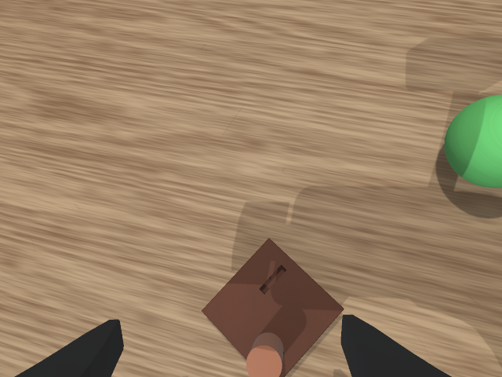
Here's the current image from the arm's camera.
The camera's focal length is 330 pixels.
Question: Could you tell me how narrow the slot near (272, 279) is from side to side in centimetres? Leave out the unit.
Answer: 0.5

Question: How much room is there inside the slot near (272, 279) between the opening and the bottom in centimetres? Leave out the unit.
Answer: 0.7

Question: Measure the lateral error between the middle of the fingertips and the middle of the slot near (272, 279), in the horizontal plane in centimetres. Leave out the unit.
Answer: 2.2

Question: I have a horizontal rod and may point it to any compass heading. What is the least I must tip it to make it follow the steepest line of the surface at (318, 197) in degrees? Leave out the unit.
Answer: 0

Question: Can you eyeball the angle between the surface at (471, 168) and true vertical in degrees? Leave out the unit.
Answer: 12

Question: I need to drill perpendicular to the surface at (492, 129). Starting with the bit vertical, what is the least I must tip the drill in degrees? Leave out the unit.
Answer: 36

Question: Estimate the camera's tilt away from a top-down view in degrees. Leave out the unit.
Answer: 14

